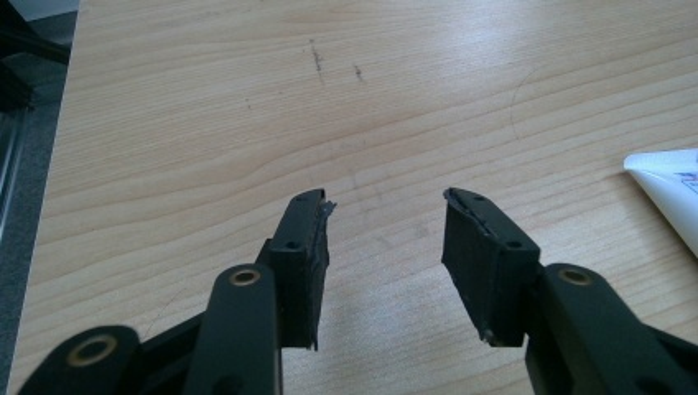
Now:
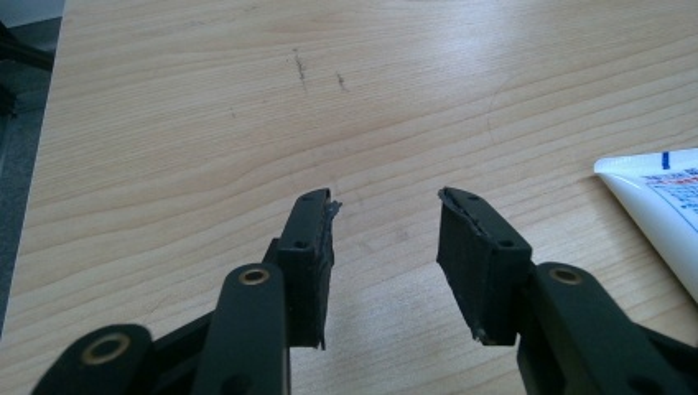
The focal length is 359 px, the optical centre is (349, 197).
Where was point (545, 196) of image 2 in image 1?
[571, 193]
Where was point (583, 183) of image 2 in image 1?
[612, 180]
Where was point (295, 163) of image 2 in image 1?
[312, 156]
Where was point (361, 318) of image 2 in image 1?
[380, 315]
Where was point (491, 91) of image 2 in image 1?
[514, 84]
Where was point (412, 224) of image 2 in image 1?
[432, 220]
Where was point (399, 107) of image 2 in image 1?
[418, 100]
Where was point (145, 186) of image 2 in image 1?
[161, 178]
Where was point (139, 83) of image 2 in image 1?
[154, 73]
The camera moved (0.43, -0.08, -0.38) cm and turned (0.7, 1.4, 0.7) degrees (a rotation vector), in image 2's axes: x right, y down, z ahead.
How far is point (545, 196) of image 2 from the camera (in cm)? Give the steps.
Match in image 1: (571, 193)
Lens distortion: small
Corrected for the turn = (571, 193) rotated by (-0.7, -1.4, -0.7) degrees = (559, 195)
Parallax in x = 559 − 545 = 14 px
Pixels from centre = 559 − 349 = 210 px
Depth = (focal length × move right − pixels from centre × move ahead) ÷ parallax = (359 × 0.43 − 210 × (-0.38)) ÷ 14 = (154.37 − (-79.8)) ÷ 14 = 234.17 ÷ 14 = 16.7 cm
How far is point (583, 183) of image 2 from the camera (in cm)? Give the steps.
Match in image 1: (612, 180)
Lens distortion: small
Corrected for the turn = (612, 180) rotated by (-0.7, -1.4, -0.7) degrees = (598, 182)
Parallax in x = 598 − 583 = 15 px
Pixels from centre = 598 − 349 = 249 px
Depth = (focal length × move right − pixels from centre × move ahead) ÷ parallax = (359 × 0.43 − 249 × (-0.38)) ÷ 15 = (154.37 − (-94.62)) ÷ 15 = 248.99 ÷ 15 = 16.6 cm
